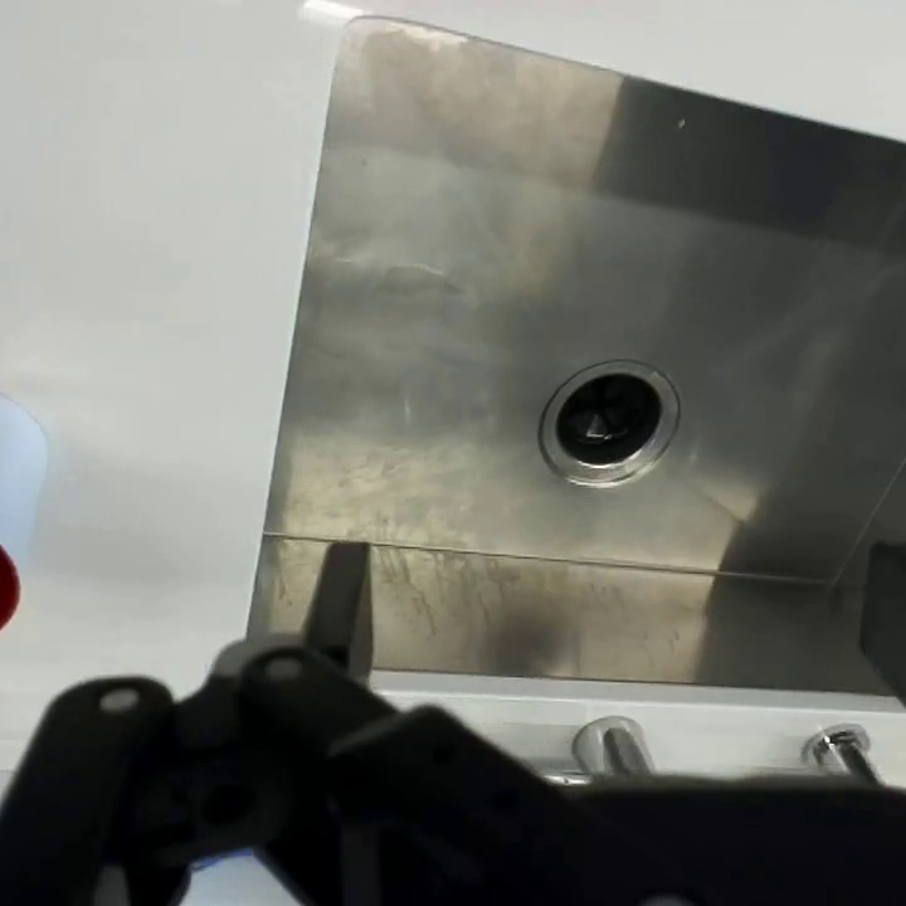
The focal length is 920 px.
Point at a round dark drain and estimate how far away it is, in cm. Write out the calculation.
Pixel: (608, 429)
Endpoints: (542, 423), (676, 423)
Apparent span = 676 - 542 = 134 px
True span ~ 11.4 cm
Depth = focal length * true span / apparent span = 920 * 11.4 / 134 = 78.3 cm
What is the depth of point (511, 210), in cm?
63.8
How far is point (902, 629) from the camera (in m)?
0.147
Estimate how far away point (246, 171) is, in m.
0.431
